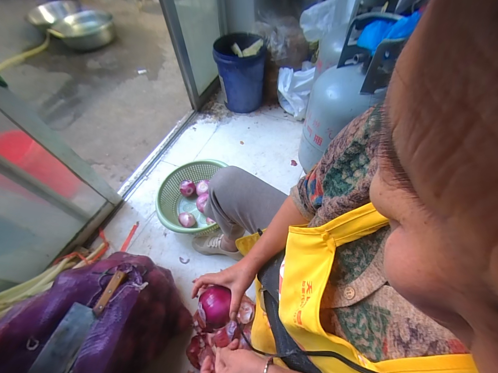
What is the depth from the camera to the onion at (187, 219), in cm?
99.9
